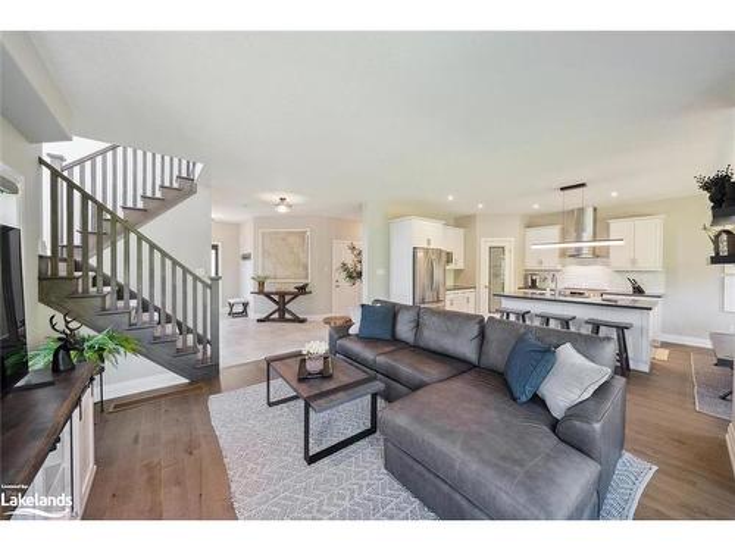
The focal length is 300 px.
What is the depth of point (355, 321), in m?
3.882
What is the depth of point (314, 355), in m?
2.451
